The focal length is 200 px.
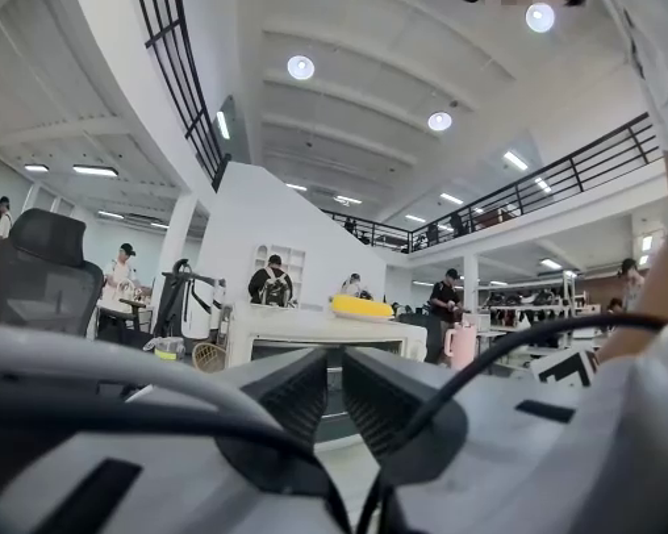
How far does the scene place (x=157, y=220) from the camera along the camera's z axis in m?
4.78

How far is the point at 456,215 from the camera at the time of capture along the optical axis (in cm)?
521.3

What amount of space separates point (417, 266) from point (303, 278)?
13.711 feet

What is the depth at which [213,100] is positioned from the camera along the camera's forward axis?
2786 millimetres

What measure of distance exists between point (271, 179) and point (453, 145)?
17.975 feet

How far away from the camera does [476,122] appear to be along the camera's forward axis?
12.844 ft

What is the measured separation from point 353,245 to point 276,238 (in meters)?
1.70

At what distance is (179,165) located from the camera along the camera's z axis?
2.16m

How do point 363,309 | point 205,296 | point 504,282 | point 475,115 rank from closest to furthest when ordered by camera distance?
point 363,309
point 205,296
point 475,115
point 504,282

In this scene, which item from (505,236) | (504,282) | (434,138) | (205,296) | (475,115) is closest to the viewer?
(205,296)

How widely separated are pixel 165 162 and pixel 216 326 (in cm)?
271.9

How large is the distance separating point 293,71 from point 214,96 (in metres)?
1.69

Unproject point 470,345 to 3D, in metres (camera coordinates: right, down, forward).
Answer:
(0.553, 0.331, 0.702)

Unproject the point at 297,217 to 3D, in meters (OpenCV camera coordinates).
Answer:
(-0.781, -1.059, 4.119)

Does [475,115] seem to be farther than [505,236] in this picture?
Yes

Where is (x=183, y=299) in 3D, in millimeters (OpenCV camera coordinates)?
(-1996, 469, 2262)

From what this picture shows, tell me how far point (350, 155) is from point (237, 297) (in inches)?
243.45

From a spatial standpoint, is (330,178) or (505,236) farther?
(330,178)

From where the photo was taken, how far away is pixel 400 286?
7.61 m

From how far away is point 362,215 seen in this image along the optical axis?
10202 mm

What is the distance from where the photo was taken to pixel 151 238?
195.63 inches

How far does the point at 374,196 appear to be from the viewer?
902.1 centimetres

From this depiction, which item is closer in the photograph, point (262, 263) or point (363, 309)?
point (363, 309)
